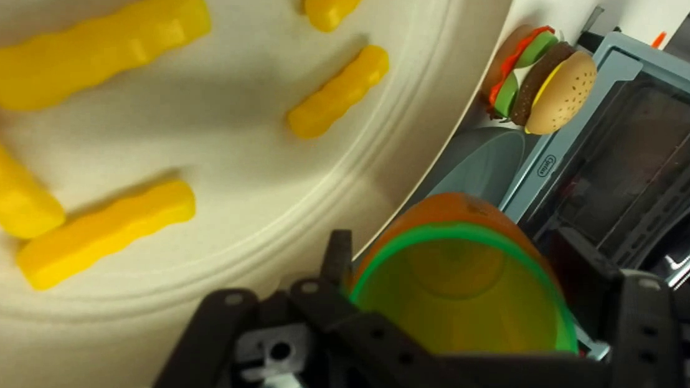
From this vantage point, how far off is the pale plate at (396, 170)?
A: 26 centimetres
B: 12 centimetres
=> A
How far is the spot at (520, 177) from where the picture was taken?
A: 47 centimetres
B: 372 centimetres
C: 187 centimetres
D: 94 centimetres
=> A
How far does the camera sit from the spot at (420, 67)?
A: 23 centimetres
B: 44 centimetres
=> A
